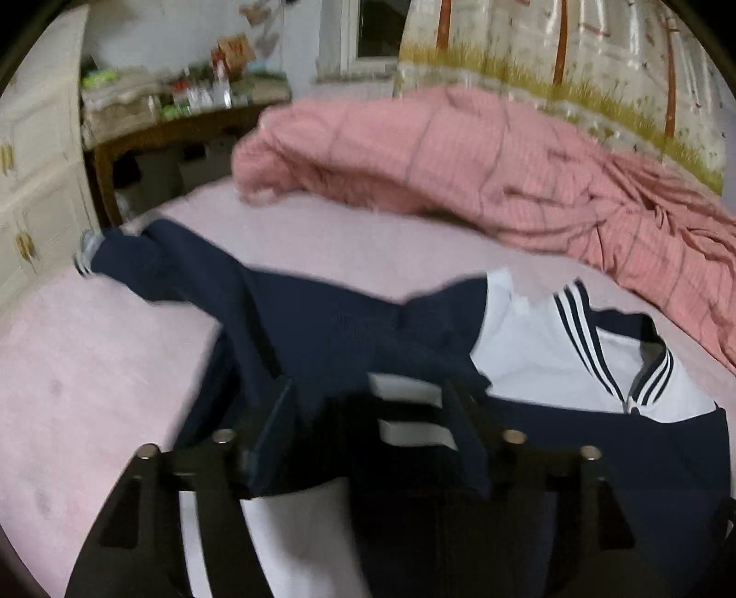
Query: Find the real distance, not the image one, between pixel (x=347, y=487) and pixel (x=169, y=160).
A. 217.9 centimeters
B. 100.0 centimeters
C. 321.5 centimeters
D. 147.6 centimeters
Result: D
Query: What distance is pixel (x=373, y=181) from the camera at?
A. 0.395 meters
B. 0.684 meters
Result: A
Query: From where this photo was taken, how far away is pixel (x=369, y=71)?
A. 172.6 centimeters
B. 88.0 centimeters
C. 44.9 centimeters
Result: B
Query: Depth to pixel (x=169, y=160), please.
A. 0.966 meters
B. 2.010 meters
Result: A
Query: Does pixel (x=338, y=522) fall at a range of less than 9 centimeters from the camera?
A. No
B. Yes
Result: A
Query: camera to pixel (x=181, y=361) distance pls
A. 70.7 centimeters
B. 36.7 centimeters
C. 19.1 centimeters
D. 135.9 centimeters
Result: C
